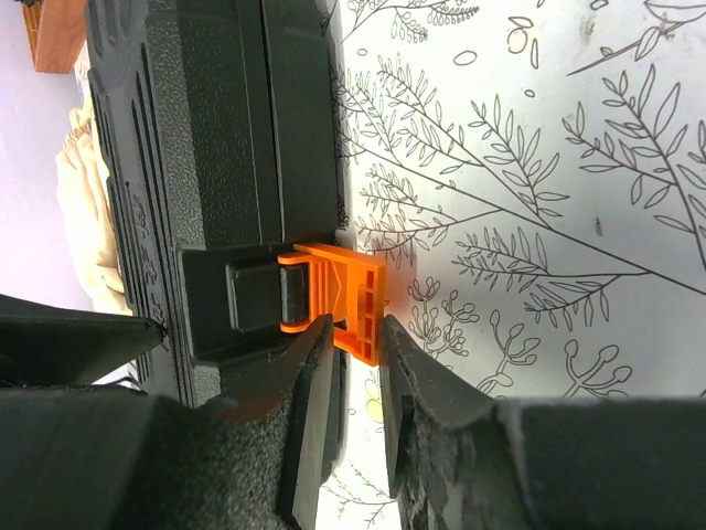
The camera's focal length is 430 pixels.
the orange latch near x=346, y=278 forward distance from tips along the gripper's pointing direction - 0.015 meters.
